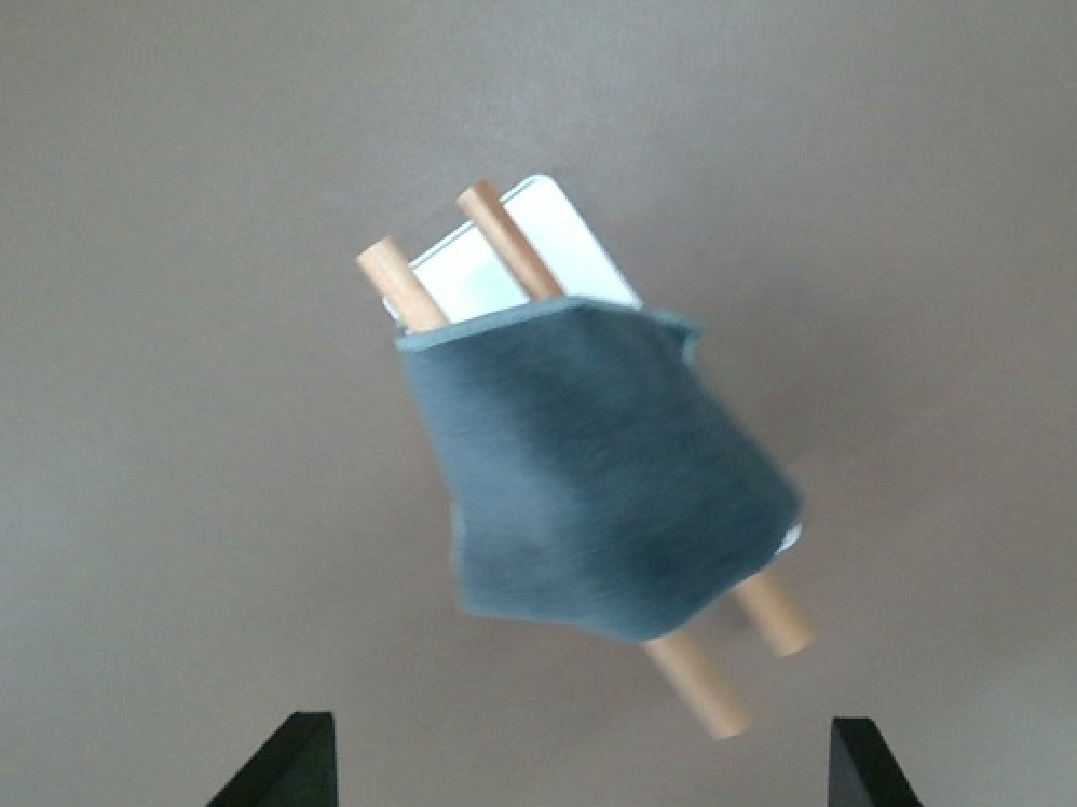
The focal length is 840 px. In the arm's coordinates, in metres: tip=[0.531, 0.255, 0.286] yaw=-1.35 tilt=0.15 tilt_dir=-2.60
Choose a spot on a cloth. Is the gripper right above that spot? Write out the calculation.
Cloth: pixel (590, 484)
Where the gripper would land: (592, 491)
Offset right in the image ≈ -0.002 m
Offset up in the image ≈ 0.002 m
Image right, in the arm's axes = (cos(yaw), sin(yaw)) = (cos(-1.35), sin(-1.35)) = (0.219, -0.976)
Image up, in the arm's axes = (-sin(yaw), cos(yaw)) = (0.976, 0.219)
Move = offset right × image right + offset up × image up = -0.002 × (0.219, -0.976) + 0.002 × (0.976, 0.219) = (0.002, 0.002) m
Goal = tip + move = (0.531, 0.255) + (0.002, 0.002) = (0.533, 0.257) m
Distance to move = √(0.002² + 0.002²) = 0.003 m
Lined up (within 0.02 m)? 0.003 < 0.02, so yes
